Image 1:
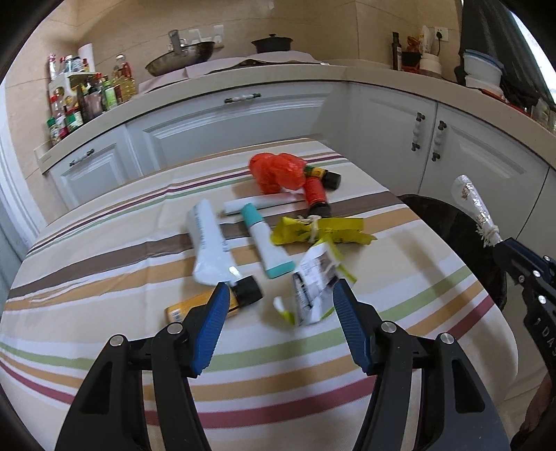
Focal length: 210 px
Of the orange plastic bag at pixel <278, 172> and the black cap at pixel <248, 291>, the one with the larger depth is the orange plastic bag.
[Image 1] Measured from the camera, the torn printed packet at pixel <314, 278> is 135 mm away.
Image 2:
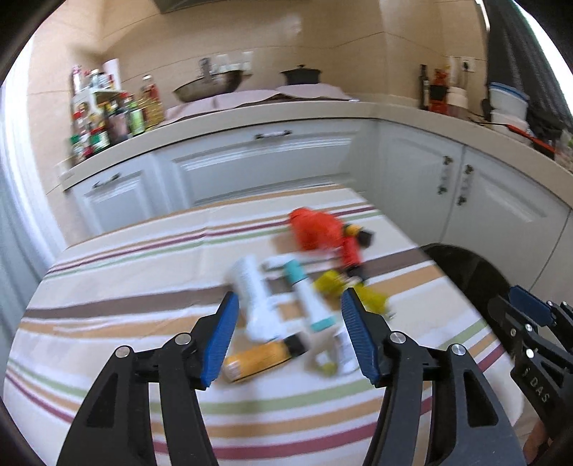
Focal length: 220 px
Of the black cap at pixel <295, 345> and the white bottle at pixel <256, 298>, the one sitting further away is the white bottle.
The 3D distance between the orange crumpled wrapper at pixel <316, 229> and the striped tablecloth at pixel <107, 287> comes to 323 mm.
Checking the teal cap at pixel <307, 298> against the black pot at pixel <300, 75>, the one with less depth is the teal cap.
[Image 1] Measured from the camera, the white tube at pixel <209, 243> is 167 mm away.
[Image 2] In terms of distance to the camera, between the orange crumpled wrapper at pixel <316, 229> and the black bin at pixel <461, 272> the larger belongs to the black bin.
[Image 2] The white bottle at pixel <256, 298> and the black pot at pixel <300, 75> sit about 971 mm from each other.
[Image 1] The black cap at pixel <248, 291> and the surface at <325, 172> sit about 177 mm from each other.
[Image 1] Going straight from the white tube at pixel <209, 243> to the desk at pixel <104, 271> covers 152 mm.
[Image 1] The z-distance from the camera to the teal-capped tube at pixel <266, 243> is 189 mm.
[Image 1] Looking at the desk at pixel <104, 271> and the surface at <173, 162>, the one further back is the surface at <173, 162>.
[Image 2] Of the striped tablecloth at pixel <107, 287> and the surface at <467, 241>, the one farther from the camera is the surface at <467, 241>.
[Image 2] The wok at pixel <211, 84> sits 639 mm from the camera.
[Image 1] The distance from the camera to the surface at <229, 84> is 526 mm.
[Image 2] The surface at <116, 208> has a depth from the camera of 598 mm.
